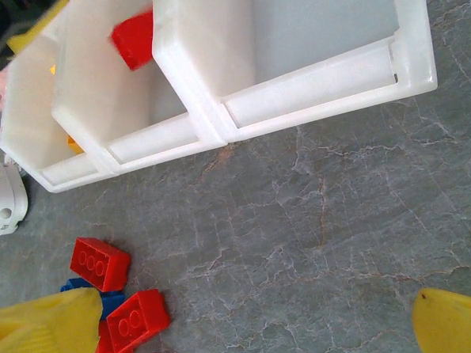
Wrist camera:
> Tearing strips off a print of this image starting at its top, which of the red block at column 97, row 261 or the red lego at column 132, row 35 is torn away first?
the red lego
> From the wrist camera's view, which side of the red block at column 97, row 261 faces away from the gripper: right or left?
left
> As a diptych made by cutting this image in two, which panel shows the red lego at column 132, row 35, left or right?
left
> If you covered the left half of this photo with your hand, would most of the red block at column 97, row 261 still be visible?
no
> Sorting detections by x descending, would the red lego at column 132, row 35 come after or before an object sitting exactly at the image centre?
after
